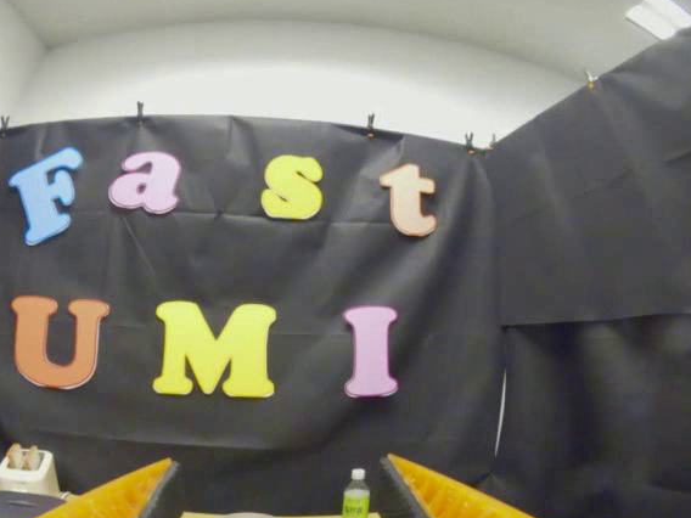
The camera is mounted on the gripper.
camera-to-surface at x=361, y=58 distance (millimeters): 2050
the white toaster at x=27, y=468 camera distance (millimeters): 537
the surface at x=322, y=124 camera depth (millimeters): 1437
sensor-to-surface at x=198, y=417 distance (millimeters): 963
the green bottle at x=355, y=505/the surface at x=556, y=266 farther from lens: surface at x=556, y=266
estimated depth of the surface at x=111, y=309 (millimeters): 982
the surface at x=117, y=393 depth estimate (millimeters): 910
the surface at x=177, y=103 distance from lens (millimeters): 1287
